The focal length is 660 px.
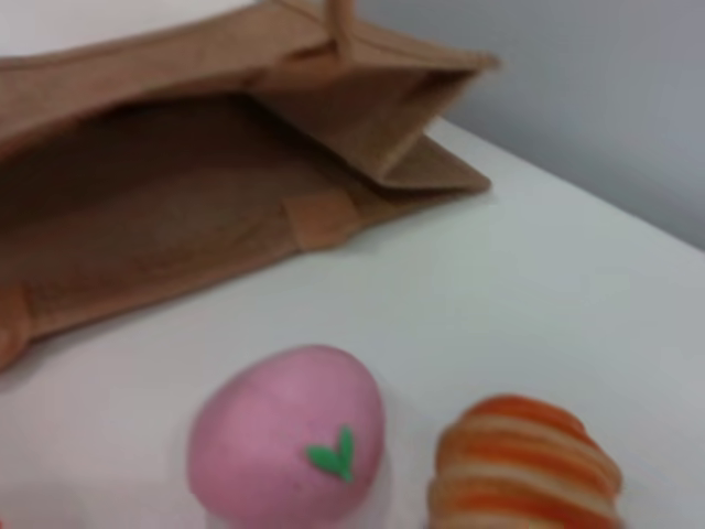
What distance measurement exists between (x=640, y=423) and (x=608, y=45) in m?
0.219

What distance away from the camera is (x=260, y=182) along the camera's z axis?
0.361 metres

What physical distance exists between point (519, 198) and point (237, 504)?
24.8cm

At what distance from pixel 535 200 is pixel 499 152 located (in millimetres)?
52

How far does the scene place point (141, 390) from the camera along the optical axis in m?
0.263

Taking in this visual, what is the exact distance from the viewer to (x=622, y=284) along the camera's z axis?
331mm

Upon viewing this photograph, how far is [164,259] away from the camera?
0.310 meters

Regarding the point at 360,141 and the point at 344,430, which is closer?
the point at 344,430

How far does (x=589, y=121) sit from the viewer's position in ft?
1.342

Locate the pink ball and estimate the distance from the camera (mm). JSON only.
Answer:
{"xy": [289, 435], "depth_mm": 198}

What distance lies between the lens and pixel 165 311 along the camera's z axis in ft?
0.969

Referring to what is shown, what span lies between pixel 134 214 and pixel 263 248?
0.068 meters

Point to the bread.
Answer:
(527, 468)

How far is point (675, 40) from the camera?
0.352 meters

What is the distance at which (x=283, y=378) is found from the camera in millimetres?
210

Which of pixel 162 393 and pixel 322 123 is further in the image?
pixel 322 123

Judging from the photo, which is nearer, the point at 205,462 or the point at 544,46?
the point at 205,462

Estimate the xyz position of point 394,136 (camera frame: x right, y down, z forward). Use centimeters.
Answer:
(1.8, -6.6, 33.8)

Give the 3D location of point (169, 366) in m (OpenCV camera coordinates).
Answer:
(-0.078, 0.041, 0.273)
